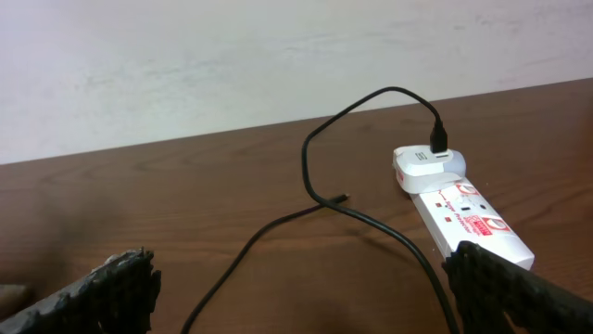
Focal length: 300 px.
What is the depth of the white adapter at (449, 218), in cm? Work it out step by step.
True size ≈ 6.5 cm
Endpoints: (430, 232), (480, 196)
Apparent size = √((480 - 430)² + (232 - 196)²) = 62 px
Distance from the camera = focal length · true size / apparent size = 300 · 6.5 / 62 = 31.5 cm
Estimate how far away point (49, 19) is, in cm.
52.8
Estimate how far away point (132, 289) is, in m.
0.082
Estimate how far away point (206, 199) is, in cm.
43.2
